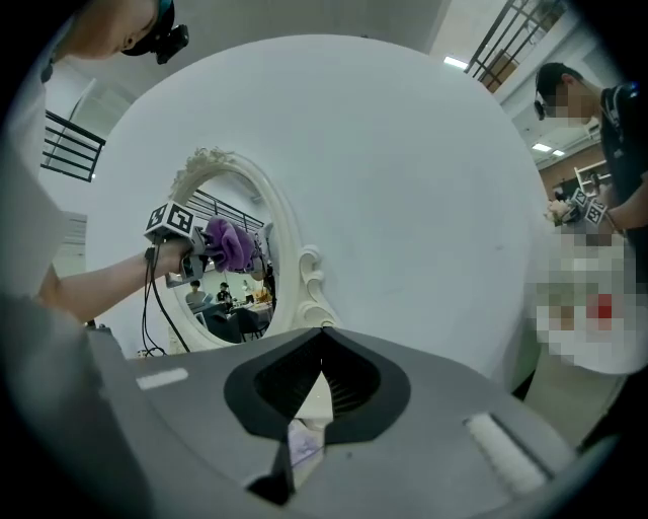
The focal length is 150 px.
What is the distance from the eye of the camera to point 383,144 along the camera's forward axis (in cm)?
38.0

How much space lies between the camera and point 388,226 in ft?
1.22

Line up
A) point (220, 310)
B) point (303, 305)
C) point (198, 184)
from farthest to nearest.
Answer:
point (220, 310) > point (198, 184) > point (303, 305)

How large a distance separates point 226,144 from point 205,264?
38.9 cm

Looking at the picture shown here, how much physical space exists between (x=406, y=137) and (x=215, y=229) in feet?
2.08

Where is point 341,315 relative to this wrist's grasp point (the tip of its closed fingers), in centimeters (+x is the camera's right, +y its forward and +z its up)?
(5.1, 27.0, -10.3)

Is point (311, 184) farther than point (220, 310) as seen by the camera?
No

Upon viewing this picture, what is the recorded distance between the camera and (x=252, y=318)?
6.711 ft

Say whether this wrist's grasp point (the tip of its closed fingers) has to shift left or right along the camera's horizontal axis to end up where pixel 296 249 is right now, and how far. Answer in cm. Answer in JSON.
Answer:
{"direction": "left", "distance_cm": 6.1}

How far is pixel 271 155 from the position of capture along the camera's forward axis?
0.38 meters

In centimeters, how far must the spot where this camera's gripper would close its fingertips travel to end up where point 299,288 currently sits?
25.9

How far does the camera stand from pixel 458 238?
36.6cm

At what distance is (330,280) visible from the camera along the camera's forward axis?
1.234ft

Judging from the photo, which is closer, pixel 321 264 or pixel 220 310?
pixel 321 264

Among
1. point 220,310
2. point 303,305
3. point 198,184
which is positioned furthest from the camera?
point 220,310

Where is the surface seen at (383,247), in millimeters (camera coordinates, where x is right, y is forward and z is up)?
(149, 373, 18)

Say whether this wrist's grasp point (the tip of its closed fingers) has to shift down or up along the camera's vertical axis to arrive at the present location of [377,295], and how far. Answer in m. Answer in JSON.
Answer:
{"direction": "down", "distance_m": 0.050}

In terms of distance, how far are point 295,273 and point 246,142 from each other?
43.4 centimetres

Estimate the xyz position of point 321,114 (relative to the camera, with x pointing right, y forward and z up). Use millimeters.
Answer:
(-10, 388, 451)

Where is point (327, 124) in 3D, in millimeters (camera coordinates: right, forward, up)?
(9, 385, 400)

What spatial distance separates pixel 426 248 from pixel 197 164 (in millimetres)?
746

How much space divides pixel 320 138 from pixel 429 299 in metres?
0.55

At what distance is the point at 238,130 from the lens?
389mm

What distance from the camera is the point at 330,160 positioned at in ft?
1.25

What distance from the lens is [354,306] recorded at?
0.37m

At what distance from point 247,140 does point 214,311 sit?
122.9cm

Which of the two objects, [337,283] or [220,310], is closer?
[337,283]
